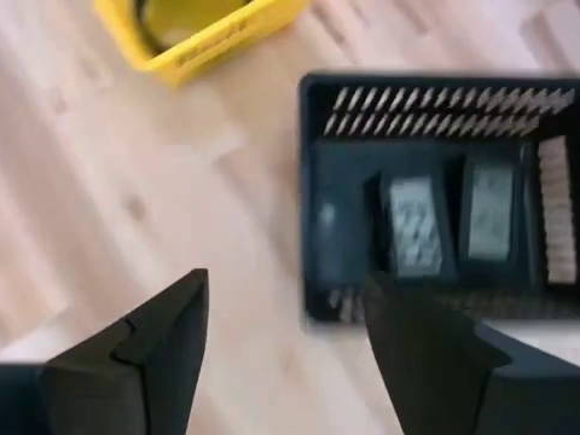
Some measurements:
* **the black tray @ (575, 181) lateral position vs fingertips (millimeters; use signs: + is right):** 161
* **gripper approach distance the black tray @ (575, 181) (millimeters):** 103
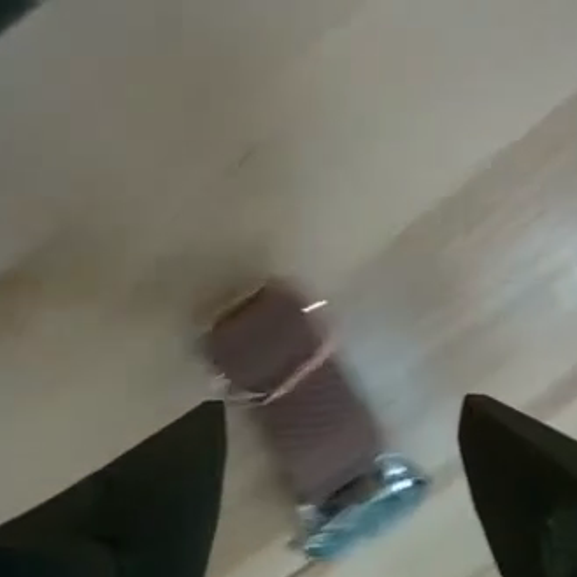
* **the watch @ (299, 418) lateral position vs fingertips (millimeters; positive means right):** -10
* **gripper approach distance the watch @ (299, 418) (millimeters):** 12
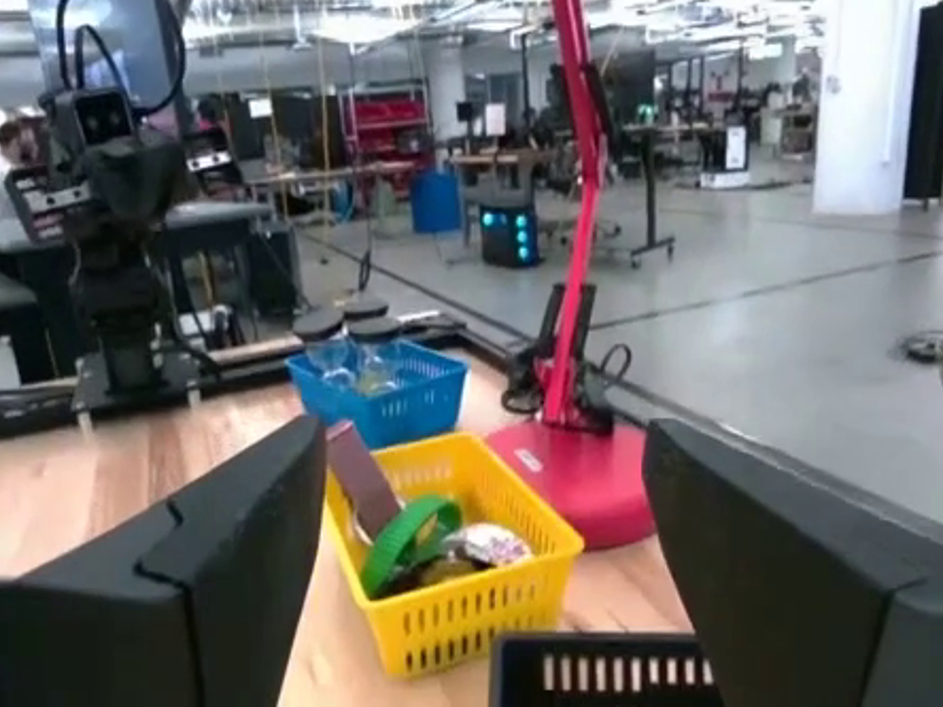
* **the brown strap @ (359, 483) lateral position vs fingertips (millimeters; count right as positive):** -49
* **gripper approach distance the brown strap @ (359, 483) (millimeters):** 268
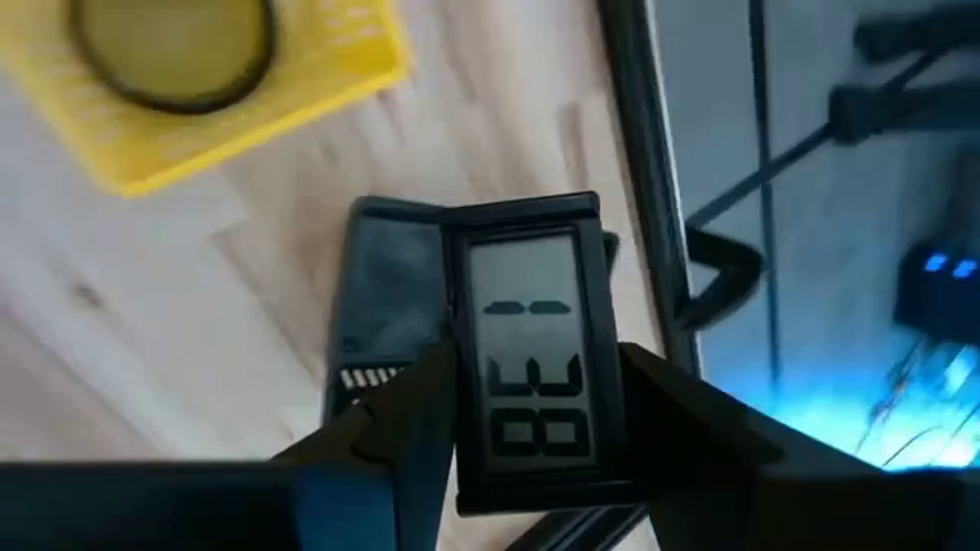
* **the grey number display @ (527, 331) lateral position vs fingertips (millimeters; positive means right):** -3
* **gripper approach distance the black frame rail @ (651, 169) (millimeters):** 256
